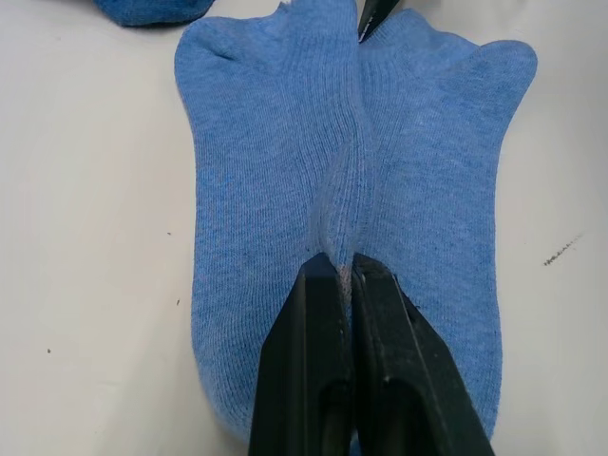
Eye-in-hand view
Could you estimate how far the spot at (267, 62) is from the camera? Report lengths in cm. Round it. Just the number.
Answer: 16
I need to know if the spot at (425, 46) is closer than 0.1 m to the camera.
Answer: no
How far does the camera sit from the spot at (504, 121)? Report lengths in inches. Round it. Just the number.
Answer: 6
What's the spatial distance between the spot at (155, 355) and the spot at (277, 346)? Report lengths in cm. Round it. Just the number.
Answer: 7
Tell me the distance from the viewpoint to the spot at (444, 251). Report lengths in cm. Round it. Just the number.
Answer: 11
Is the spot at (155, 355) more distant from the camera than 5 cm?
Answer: yes
